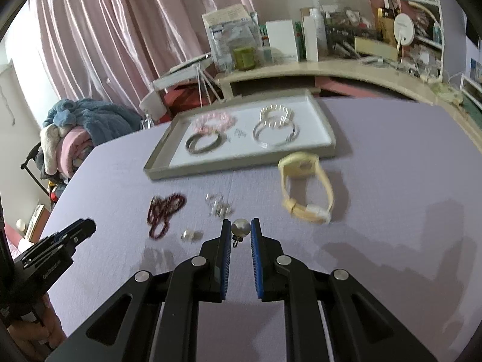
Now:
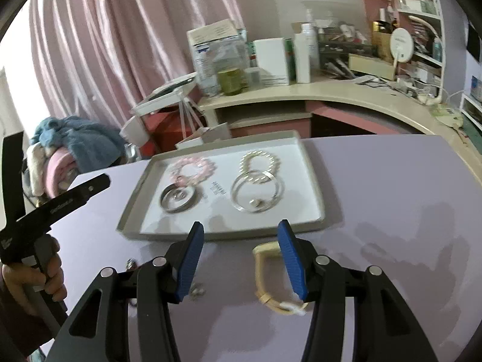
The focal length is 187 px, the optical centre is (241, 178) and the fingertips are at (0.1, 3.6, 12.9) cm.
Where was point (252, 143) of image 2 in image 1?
[268, 100]
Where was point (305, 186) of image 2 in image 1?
[317, 128]
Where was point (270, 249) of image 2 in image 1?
[292, 161]
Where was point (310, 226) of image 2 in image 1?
[324, 152]
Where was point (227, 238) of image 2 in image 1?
[252, 165]
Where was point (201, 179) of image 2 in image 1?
[224, 128]
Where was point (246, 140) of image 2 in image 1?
[262, 98]
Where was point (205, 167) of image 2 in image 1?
[227, 119]
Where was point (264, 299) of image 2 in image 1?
[290, 205]
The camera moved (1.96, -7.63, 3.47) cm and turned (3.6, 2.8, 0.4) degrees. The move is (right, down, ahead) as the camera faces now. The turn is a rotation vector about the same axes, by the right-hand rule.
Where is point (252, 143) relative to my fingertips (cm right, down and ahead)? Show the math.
Match in image 1: (268, 100)
Lens distortion: too large to triangulate
Estimated depth ≈ 34.0 cm
Right of the camera = (x − centre x) × depth ÷ focal length = (252 − 241) × 34.0 ÷ 187 = 2.0 cm
Down from the camera = (y − centre y) × depth ÷ focal length = (143 − 178) × 34.0 ÷ 187 = -6.4 cm
Offset = (right, down, depth) − fingertips = (2.0, -6.4, 34.0) − (0.1, 3.6, 12.9) = (1.9, -10.0, 21.1) cm
If I closed now, would that point be between the fingertips? no
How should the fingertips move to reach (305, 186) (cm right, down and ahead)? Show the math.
Match in image 1: (317, 128)
Lens distortion: too large to triangulate
Estimated depth ≈ 25.8 cm
Right of the camera ≈ 9.3 cm
Down from the camera ≈ 1.2 cm
Offset = (right, down, depth) − fingertips = (9.3, 1.2, 25.8) − (0.1, 3.6, 12.9) = (9.2, -2.4, 12.9) cm
If I closed now, would that point be between the fingertips? no
